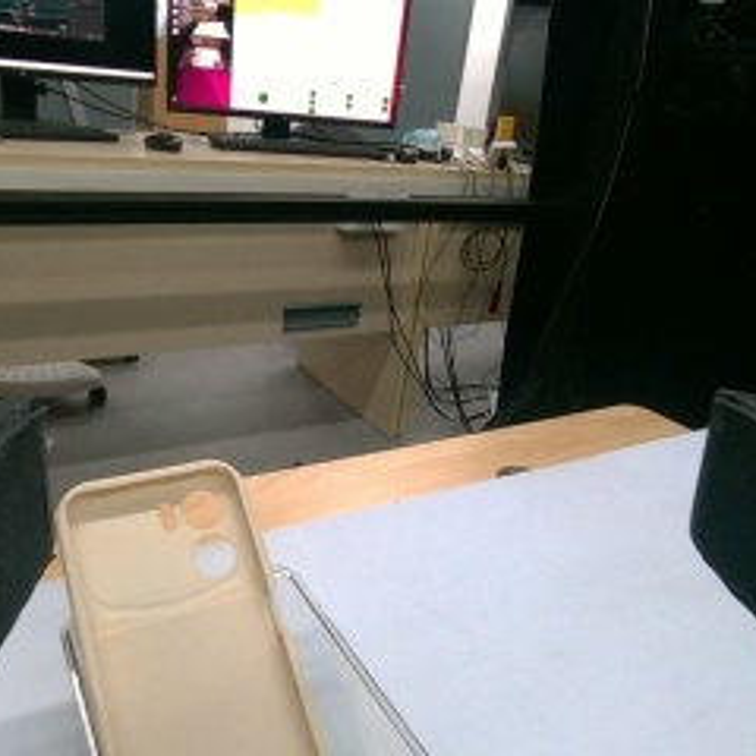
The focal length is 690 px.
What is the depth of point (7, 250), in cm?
129.5
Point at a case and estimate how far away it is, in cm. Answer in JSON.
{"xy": [184, 631], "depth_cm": 27.1}
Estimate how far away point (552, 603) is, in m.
0.408
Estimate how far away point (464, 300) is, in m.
1.860
